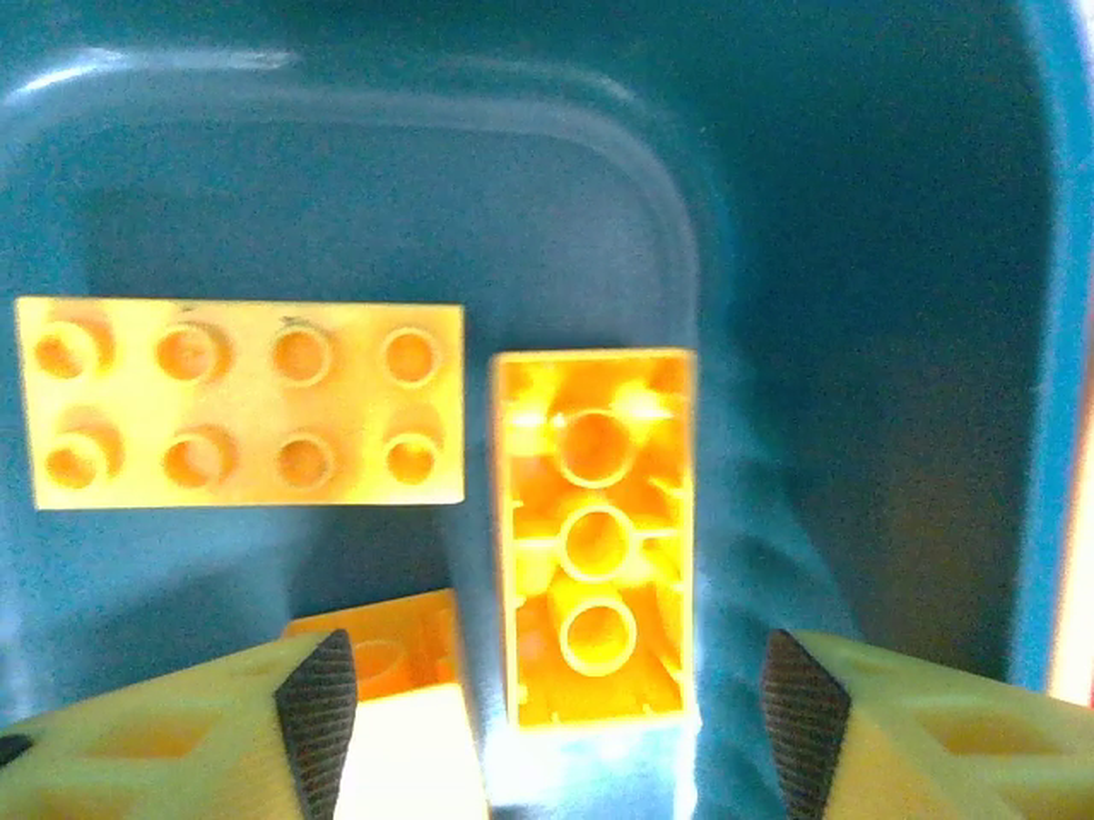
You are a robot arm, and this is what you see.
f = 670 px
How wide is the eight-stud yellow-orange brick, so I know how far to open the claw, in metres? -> About 0.032 metres.
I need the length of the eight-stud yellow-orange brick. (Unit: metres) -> About 0.064 metres.
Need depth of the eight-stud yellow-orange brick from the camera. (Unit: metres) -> About 0.103 metres.
